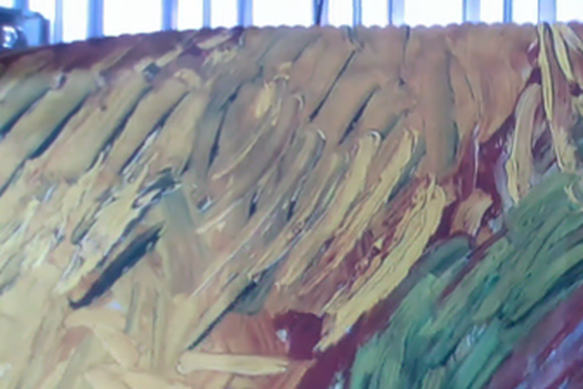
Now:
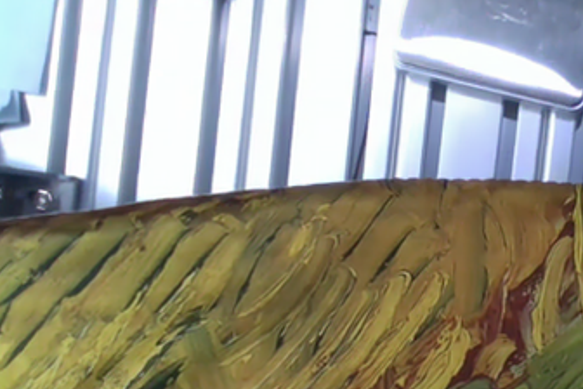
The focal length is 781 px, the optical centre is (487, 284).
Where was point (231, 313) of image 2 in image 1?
[205, 176]
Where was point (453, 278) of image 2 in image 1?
[423, 135]
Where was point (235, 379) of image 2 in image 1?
[210, 248]
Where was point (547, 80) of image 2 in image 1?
out of view
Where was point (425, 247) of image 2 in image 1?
[392, 104]
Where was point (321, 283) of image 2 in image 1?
[290, 146]
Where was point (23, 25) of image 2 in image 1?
out of view
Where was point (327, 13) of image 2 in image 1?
out of view
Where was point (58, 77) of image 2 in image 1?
out of view
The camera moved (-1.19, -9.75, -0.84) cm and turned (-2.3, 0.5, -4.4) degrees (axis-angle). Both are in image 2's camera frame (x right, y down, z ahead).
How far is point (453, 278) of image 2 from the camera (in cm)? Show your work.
Same point in image 1: (423, 135)
Lens distortion: small
Corrected for the turn = (423, 135) rotated by (2.3, -0.5, 4.4) degrees = (428, 97)
Parallax in y = 97 - 278 = -181 px
Pixels from centre = 97 - 284 = -187 px
Depth = (focal length * move down - pixels from centre * move ahead) / parallax = (781 * (-9.75) - (-187) * (-0.84)) / (-181) = (-7614.75 - 157.08) / (-181) = -7771.83 / (-181) = 42.9 cm
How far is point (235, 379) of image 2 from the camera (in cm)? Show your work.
Same point in image 1: (210, 248)
Lens distortion: small
Corrected for the turn = (210, 248) rotated by (2.3, -0.5, 4.4) degrees = (206, 195)
Parallax in y = 195 - 379 = -184 px
Pixels from centre = 195 - 284 = -89 px
Depth = (focal length * move down - pixels from centre * move ahead) / parallax = (781 * (-9.75) - (-89) * (-0.84)) / (-184) = (-7614.75 - 74.76) / (-184) = -7689.51 / (-184) = 41.8 cm
